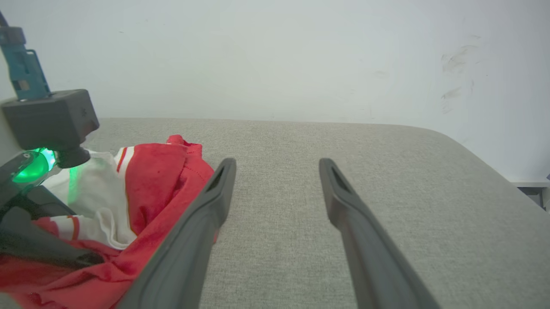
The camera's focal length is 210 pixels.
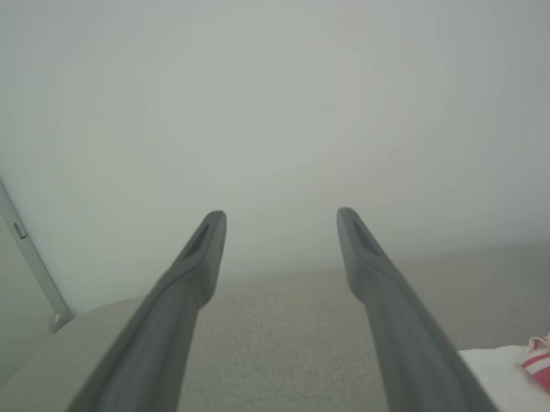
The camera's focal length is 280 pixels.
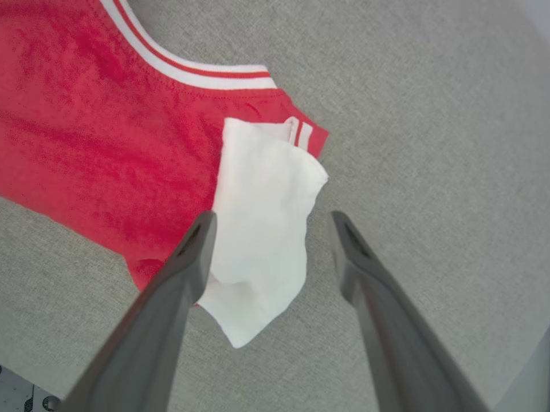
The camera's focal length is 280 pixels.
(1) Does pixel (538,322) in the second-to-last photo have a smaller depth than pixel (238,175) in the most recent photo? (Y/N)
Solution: N
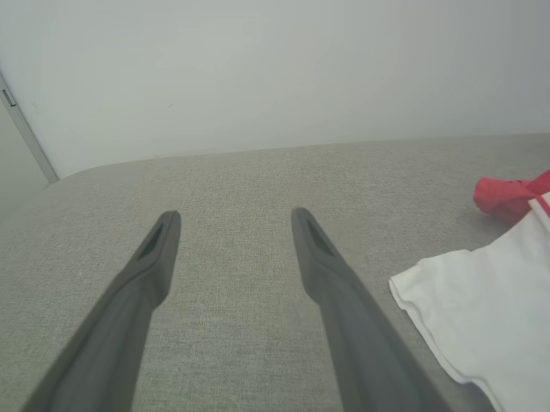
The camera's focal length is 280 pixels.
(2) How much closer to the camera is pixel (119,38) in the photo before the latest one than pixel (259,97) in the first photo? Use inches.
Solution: 16.8 inches
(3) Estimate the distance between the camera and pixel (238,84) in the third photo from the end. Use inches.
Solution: 20.1 inches
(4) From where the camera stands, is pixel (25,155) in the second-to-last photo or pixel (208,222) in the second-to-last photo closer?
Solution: pixel (208,222) in the second-to-last photo
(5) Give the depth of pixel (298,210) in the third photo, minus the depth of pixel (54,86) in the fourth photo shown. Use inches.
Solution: -14.3 inches
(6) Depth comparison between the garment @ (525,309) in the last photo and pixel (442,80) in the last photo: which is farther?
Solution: pixel (442,80) in the last photo
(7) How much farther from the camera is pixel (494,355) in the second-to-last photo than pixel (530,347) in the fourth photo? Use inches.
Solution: 3.4 inches
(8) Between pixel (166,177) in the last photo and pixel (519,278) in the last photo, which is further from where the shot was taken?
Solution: pixel (166,177) in the last photo
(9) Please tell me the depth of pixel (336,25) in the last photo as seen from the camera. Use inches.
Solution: 19.1 inches
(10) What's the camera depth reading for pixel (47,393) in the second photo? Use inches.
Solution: 12.9 inches
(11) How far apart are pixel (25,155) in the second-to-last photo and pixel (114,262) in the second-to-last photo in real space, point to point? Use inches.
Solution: 3.1 inches
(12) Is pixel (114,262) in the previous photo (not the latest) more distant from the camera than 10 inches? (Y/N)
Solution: N
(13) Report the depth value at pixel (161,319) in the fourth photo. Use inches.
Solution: 7.7 inches
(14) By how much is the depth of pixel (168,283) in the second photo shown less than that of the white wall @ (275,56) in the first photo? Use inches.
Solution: 17.3 inches
